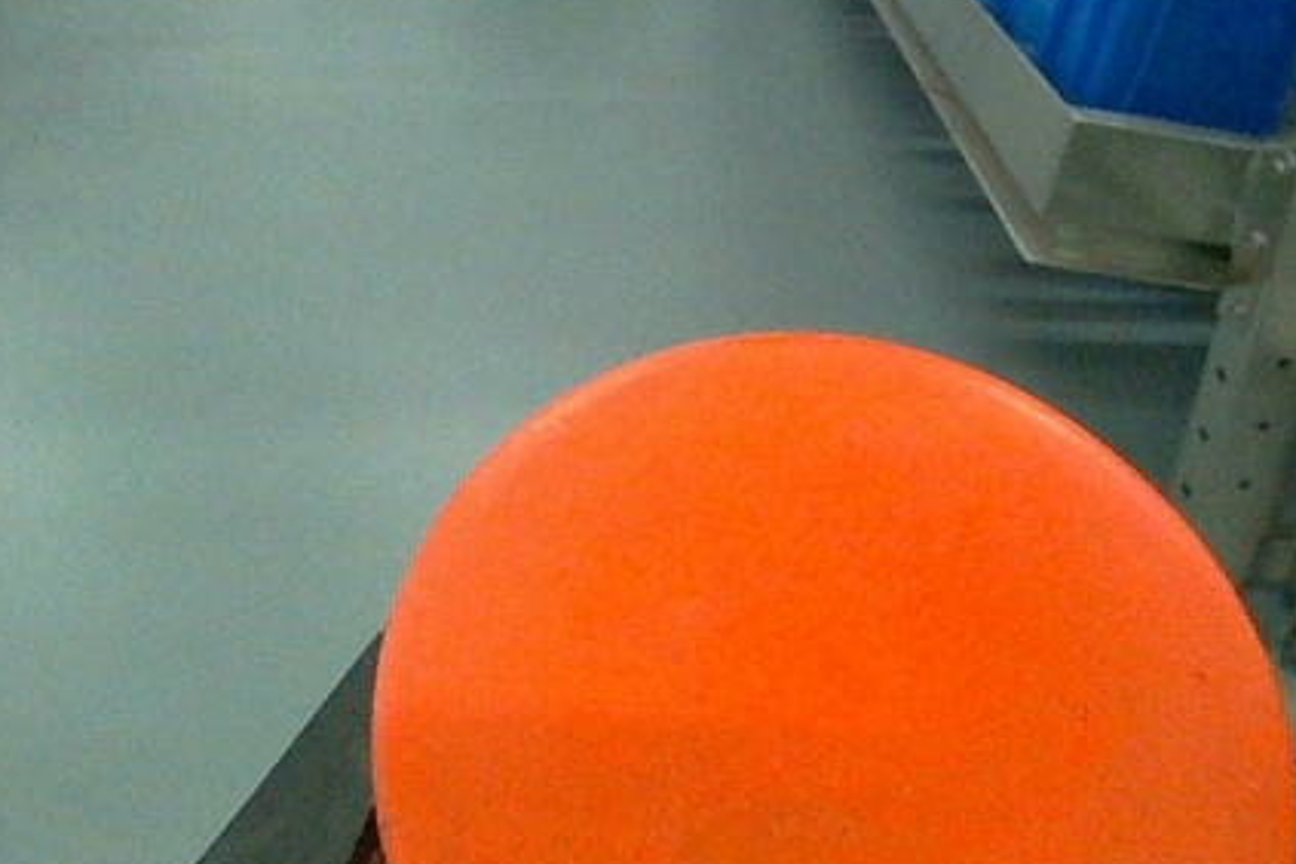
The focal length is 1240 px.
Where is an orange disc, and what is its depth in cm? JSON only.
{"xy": [841, 703], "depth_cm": 6.2}
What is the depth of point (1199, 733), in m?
0.06
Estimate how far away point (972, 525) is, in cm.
6.5
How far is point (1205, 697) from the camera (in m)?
0.06
